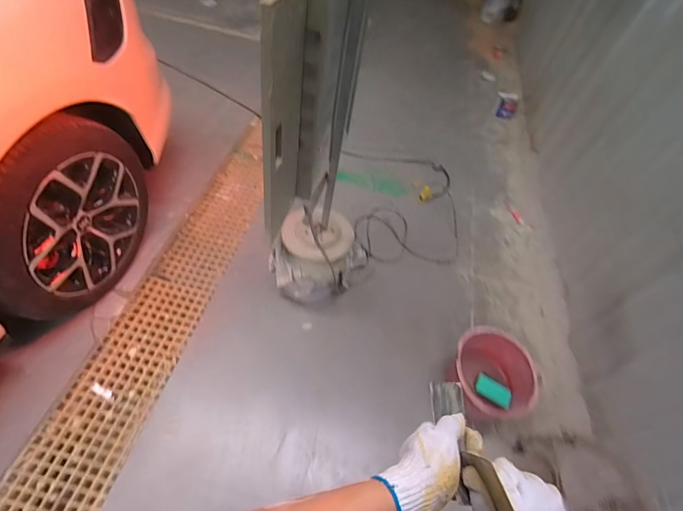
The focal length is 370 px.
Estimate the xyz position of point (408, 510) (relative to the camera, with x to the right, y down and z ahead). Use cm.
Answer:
(6.5, 24.9, 36.3)

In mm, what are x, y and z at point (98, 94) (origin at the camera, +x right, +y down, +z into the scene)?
(-800, -532, 1225)

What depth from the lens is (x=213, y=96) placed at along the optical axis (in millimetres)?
2405

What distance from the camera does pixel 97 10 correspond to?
1.144 metres

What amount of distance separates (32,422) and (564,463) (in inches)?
66.92

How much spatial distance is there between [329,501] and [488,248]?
1778mm

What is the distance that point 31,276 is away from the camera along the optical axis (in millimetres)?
1154

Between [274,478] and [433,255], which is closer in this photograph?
[274,478]

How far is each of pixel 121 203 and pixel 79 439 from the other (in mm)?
839

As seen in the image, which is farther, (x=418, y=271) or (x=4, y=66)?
(x=418, y=271)

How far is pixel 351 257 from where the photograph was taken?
5.042ft

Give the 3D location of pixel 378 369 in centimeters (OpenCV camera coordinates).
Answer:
(15.2, 46.7, 152.5)

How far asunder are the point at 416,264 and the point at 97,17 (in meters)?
1.518

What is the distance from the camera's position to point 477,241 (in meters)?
1.966

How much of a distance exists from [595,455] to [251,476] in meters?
1.013

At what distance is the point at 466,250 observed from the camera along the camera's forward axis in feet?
6.412

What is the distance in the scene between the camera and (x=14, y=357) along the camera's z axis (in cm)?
131.5

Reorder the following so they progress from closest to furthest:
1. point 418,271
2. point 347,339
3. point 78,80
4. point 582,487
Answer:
point 582,487, point 78,80, point 347,339, point 418,271

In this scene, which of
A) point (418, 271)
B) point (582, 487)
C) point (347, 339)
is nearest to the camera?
point (582, 487)

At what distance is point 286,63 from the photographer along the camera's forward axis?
708mm

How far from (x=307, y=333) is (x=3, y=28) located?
132.6 centimetres

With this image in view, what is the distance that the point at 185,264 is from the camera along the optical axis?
1.680 metres

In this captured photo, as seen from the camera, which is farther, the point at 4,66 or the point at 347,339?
the point at 347,339
